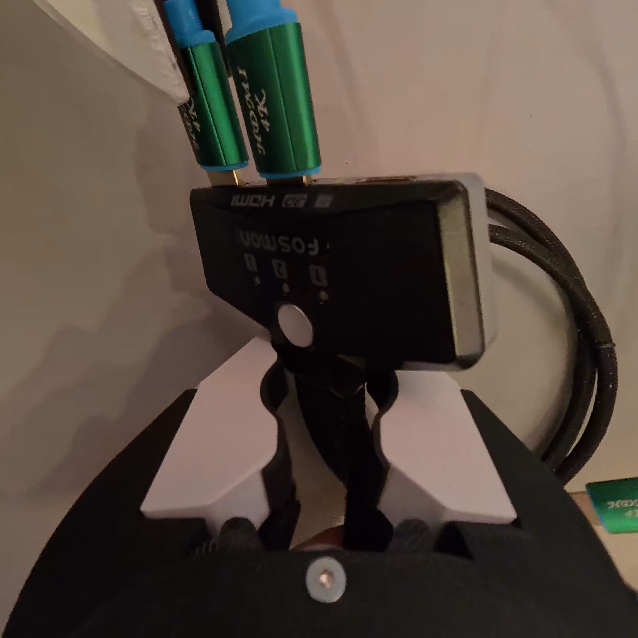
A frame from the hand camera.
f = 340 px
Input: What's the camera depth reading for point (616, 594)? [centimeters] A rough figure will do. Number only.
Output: 5
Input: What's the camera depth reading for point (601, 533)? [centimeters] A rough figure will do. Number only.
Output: 15
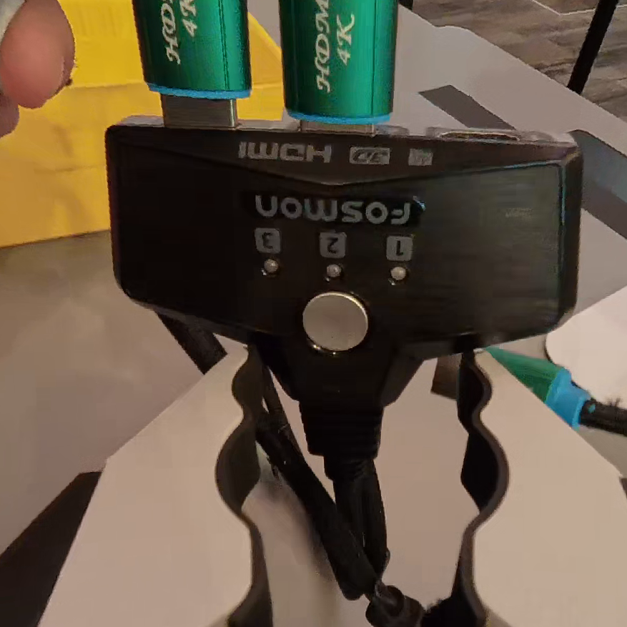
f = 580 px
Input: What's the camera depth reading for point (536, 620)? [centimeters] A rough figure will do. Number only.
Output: 6
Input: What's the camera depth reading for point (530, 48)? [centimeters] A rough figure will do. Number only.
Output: 276
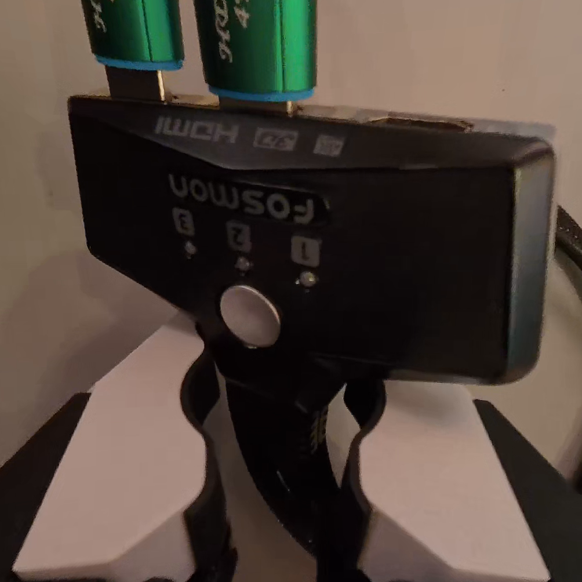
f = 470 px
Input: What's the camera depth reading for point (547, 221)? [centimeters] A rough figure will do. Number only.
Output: 6
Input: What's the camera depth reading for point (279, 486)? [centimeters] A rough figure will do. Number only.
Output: 12
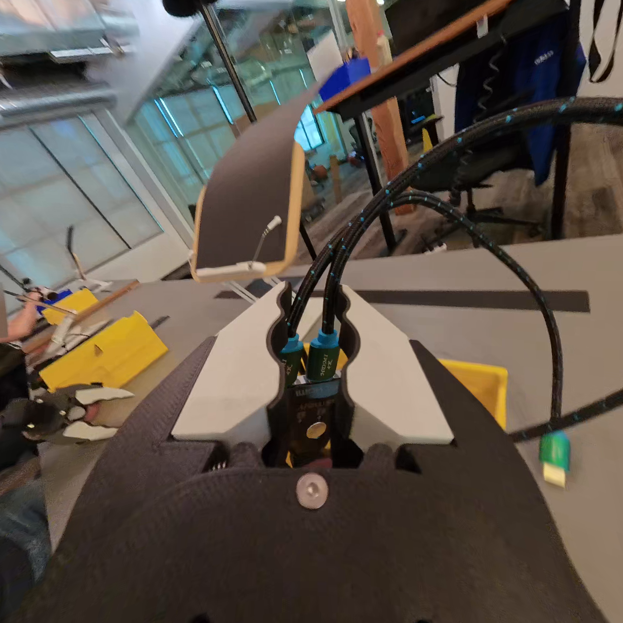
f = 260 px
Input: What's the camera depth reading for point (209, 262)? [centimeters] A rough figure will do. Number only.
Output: 56
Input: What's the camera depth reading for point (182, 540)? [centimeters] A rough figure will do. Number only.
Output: 4
